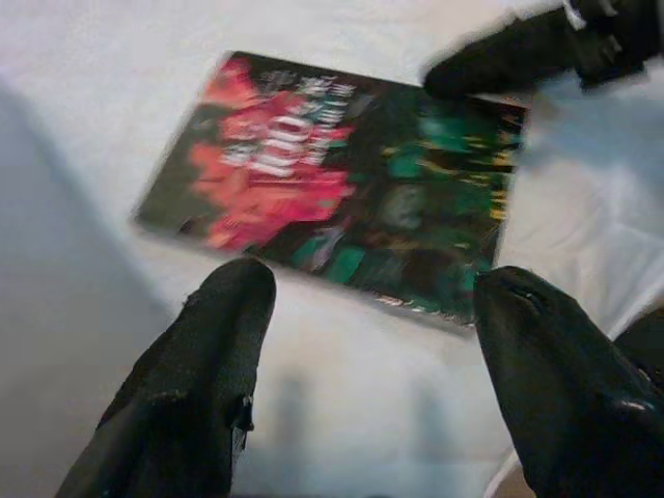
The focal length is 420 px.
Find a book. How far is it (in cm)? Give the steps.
Pixel: (358, 182)
Edges: (179, 134), (503, 219)
Size in the image = sqrt((503 - 179)^2 + (219 - 134)^2) = 335 px
Actual size ≈ 19.9 cm
Distance from the camera = focal length * actual size / size in the image = 420 * 19.9 / 335 = 24.9 cm
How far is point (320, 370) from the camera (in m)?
0.198
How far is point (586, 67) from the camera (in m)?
0.205
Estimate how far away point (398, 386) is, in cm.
19.3
